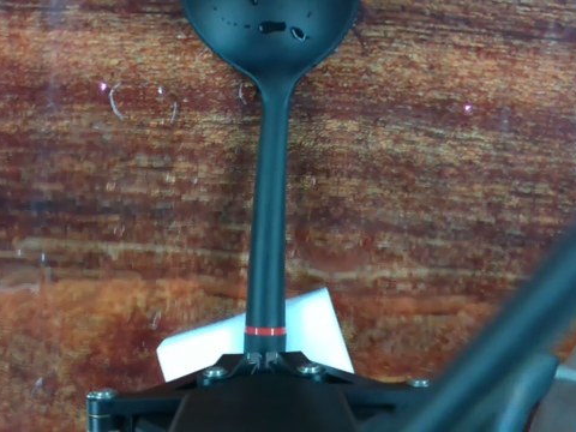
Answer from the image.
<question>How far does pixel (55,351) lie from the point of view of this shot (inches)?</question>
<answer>12.7 inches</answer>
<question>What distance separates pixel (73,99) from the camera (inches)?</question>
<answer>12.9 inches</answer>
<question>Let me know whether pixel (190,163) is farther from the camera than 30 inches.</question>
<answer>No</answer>
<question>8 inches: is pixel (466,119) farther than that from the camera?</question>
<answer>Yes</answer>
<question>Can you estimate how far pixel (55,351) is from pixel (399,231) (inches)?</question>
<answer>8.6 inches</answer>
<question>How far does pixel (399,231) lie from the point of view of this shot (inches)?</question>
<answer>12.9 inches</answer>
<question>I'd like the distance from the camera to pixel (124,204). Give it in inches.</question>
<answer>12.8 inches</answer>
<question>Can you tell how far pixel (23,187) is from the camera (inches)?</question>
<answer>12.8 inches</answer>
